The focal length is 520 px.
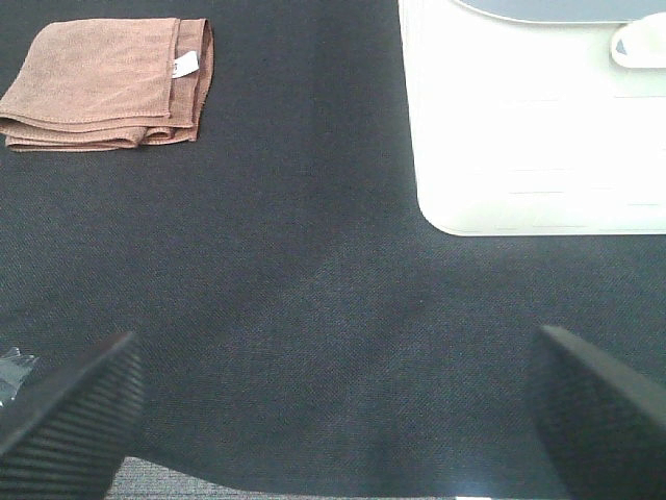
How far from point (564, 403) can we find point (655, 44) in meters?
0.22

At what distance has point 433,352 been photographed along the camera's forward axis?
34.8 centimetres

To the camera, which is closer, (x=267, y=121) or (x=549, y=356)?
(x=549, y=356)

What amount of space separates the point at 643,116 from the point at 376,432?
235mm

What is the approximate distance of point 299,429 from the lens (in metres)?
0.32

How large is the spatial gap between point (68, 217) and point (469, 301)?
318 mm

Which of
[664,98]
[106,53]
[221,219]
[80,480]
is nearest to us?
[80,480]

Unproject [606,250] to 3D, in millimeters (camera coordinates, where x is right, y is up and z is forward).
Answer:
(203, -14, 391)

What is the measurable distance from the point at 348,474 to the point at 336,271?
0.452 ft

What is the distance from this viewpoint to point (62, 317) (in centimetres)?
36.9

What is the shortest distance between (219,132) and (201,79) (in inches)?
2.93

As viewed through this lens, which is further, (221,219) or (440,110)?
(221,219)

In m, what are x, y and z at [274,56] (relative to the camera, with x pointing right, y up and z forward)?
(-0.060, 0.179, 0.532)

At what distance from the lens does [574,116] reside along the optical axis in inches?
11.20

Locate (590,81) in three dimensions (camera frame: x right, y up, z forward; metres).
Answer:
(0.129, 0.075, 0.264)

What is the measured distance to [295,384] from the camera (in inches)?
13.31

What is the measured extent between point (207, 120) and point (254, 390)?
0.849 feet

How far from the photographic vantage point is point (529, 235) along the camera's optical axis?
39.9 cm

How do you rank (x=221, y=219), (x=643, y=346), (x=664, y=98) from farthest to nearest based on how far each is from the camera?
(x=221, y=219), (x=643, y=346), (x=664, y=98)

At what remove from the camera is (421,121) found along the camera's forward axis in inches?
13.08

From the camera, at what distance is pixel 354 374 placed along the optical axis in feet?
1.12

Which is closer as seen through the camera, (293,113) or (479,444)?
(479,444)

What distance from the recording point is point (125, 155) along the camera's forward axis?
45.7cm
